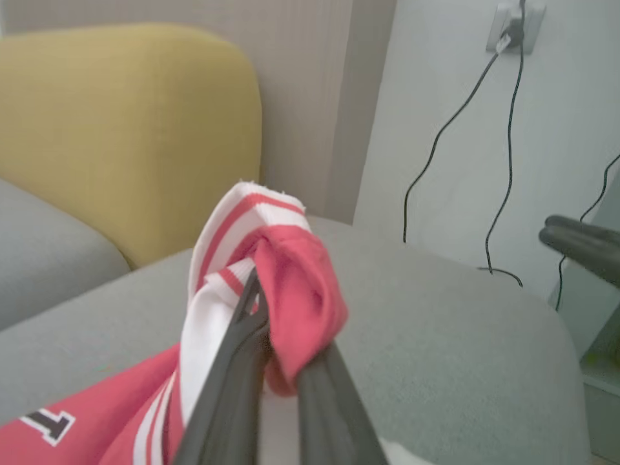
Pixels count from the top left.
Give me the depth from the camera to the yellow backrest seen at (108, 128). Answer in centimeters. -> 51.6 cm
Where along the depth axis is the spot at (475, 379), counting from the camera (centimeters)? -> 32.8 cm
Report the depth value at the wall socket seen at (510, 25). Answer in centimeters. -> 64.1 cm
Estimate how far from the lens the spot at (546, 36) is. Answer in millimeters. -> 641 mm
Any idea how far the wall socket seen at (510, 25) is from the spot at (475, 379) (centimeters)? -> 66.5 cm
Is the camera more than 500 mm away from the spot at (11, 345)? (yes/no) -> no
